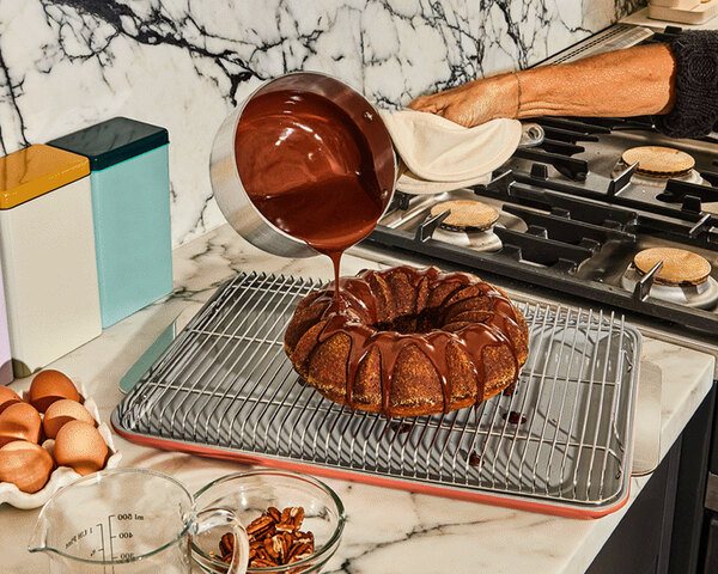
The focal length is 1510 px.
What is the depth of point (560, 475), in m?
1.355
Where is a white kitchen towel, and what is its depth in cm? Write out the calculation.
Location: (450, 145)
Edges: (391, 139), (513, 151)
Size in pixels = √((513 − 391)² + (151 − 139)²) = 123 px
Actual size ≈ 14.2 cm
Depth = focal length × actual size ÷ size in pixels = 1510 × 14.2 ÷ 123 = 174.3 cm
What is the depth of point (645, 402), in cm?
146.8
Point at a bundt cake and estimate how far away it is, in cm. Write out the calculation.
Location: (407, 341)
Edges: (285, 341), (527, 341)
Size in pixels = 527 − 285 = 242 px
Actual size ≈ 22.9 cm
Depth = focal length × actual size ÷ size in pixels = 1510 × 22.9 ÷ 242 = 142.9 cm
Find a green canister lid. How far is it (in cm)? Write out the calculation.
Location: (113, 141)
Edges: (49, 145), (168, 134)
Size in pixels = √((168 − 49)² + (145 − 134)²) = 120 px
Actual size ≈ 12.2 cm
Depth = focal length × actual size ÷ size in pixels = 1510 × 12.2 ÷ 120 = 153.5 cm
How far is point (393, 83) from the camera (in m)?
2.058
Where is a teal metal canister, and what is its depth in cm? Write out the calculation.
Location: (127, 211)
Edges: (120, 117), (137, 309)
Size in pixels = √((137 − 120)² + (309 − 117)²) = 193 px
Actual size ≈ 20.0 cm
Depth = focal length × actual size ÷ size in pixels = 1510 × 20.0 ÷ 193 = 156.5 cm
